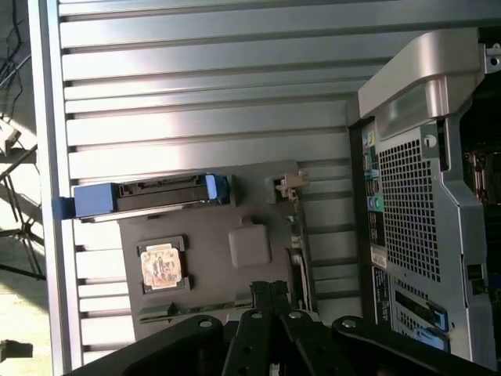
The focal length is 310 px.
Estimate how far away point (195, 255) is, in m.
0.36
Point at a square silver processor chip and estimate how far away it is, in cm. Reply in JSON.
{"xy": [160, 262], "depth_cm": 34.5}
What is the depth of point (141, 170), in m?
0.36
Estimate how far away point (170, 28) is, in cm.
36.9
